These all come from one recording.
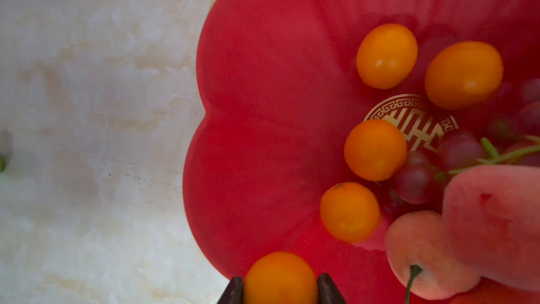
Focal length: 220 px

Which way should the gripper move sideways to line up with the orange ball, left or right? right
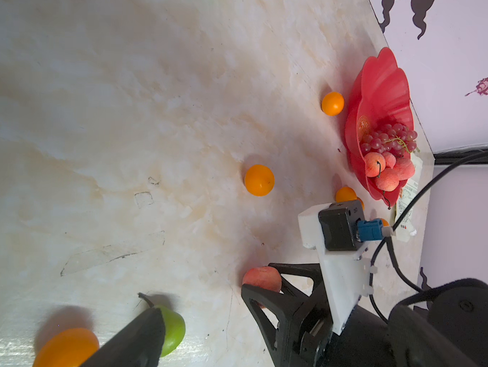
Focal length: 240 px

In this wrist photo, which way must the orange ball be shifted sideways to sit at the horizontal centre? right
